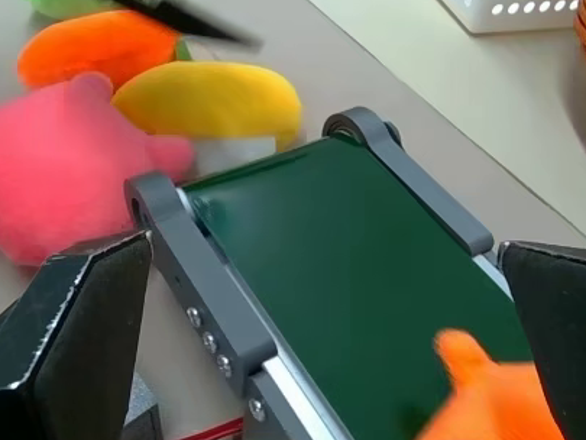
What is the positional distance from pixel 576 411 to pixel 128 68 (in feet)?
1.001

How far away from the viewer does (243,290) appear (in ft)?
0.663

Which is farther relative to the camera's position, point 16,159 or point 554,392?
point 16,159

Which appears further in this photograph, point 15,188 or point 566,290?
point 15,188

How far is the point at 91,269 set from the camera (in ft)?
0.241

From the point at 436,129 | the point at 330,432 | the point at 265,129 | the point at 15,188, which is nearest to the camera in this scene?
the point at 330,432

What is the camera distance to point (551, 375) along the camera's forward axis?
88mm

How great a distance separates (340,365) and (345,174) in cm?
9.5

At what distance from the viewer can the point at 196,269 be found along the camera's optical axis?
8.07 inches

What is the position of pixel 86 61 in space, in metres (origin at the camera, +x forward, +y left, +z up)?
(0.324, 0.118, 0.090)

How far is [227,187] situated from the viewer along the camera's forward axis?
23.7 cm

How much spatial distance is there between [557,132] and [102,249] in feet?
1.197

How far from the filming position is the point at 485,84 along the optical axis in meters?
0.407

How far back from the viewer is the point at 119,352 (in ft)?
0.268

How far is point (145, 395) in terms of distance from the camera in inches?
8.33

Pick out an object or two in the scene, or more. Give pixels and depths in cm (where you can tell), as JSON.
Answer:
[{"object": "toy", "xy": [491, 417]}, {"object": "belt", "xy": [368, 267], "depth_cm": 21.7}]

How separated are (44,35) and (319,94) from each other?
6.73 inches

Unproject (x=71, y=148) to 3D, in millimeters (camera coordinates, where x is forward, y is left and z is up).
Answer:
(250, 97, 32)
